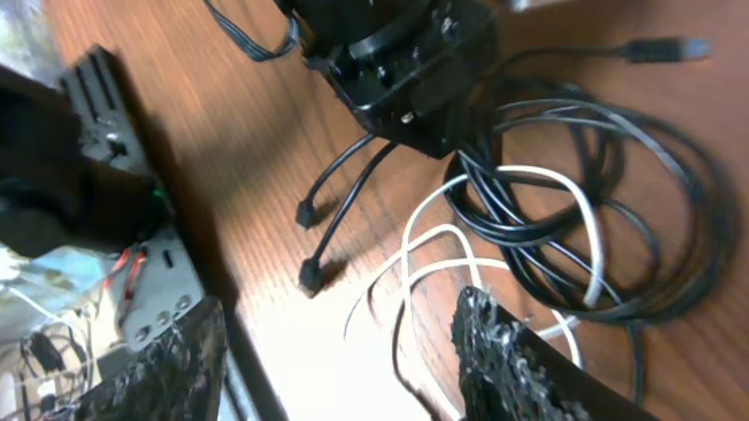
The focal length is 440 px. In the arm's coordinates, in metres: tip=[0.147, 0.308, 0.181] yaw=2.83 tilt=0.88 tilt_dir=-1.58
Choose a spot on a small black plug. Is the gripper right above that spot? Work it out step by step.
Small black plug: pixel (310, 278)
Where the gripper would land: (436, 354)
Gap right in the picture: about -0.075 m
Gap up in the picture: about 0.046 m
Picture right, in the arm's axes = (cos(yaw), sin(yaw)) = (cos(2.83), sin(2.83)) = (-0.952, 0.307)
Picture up, in the arm's axes = (-sin(yaw), cos(yaw)) = (-0.307, -0.952)
Move = gap right * picture right + gap up * picture up = -0.075 * (-0.952, 0.307) + 0.046 * (-0.307, -0.952) = (0.057, -0.067) m
New position = tip + move = (0.147, 0.308) + (0.057, -0.067) = (0.204, 0.241) m
Length of the move = sqrt(0.057^2 + (-0.067)^2) = 0.088 m
Lined up (within 0.02 m)? 0.088 >= 0.02, so no
